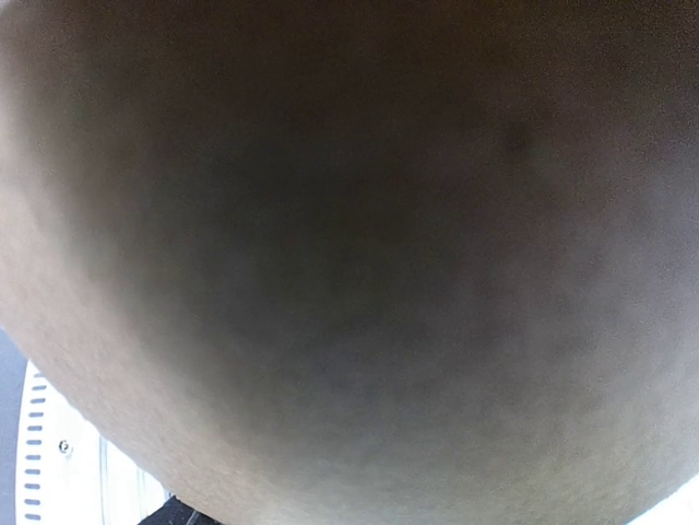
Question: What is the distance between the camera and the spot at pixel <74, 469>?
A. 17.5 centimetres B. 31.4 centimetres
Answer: A. 17.5 centimetres

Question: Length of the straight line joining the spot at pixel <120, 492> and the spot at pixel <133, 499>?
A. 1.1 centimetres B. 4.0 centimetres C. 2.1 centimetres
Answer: A. 1.1 centimetres

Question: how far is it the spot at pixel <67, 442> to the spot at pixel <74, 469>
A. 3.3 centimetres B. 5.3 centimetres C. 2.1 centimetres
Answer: C. 2.1 centimetres

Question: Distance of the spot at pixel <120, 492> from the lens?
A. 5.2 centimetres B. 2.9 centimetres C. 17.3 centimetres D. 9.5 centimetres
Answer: C. 17.3 centimetres

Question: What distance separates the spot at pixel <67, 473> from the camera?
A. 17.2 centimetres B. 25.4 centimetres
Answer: A. 17.2 centimetres

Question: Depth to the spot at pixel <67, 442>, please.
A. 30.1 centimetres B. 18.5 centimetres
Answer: B. 18.5 centimetres

